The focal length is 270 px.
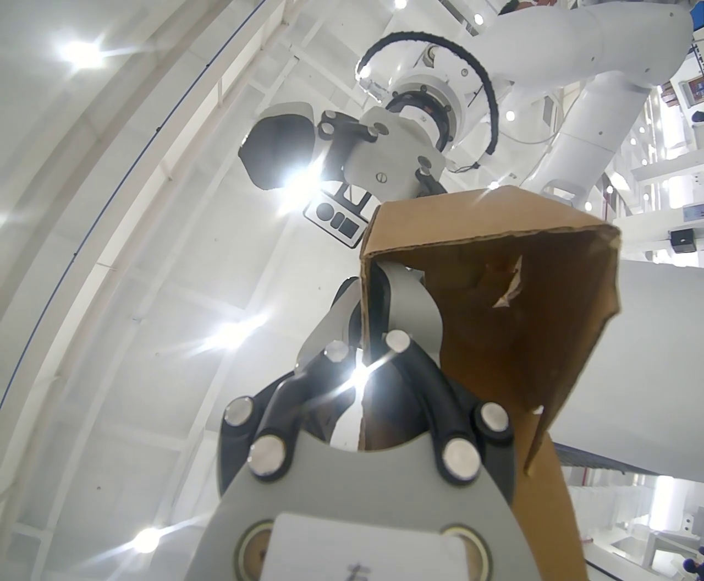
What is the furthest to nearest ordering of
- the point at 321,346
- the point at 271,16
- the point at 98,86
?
the point at 271,16, the point at 98,86, the point at 321,346

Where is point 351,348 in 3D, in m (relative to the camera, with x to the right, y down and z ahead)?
(-0.002, 0.024, 0.089)

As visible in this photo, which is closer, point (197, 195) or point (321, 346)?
point (321, 346)

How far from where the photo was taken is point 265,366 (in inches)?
156.75

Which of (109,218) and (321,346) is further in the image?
(109,218)

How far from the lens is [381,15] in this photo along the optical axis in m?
4.31

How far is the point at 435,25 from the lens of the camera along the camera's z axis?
4.43m

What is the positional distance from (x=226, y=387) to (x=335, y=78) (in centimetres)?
514.7

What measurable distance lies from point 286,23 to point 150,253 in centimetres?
427.7

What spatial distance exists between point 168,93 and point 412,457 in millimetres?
5210

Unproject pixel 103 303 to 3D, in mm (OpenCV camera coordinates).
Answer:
(-3705, 393, 3564)

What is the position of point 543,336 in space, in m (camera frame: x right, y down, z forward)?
(0.096, 0.031, 0.135)

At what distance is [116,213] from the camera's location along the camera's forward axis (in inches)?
128.26

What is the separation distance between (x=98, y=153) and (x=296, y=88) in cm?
306.2

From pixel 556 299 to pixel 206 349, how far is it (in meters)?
4.58

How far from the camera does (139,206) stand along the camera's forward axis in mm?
3544

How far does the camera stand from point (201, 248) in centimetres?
389.1

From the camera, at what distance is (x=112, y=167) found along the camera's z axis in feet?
11.08

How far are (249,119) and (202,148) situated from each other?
868mm

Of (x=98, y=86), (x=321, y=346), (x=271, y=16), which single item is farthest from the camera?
(x=271, y=16)

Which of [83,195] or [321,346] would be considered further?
[83,195]

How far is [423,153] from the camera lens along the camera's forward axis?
198 mm

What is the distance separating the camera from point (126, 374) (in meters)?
3.67
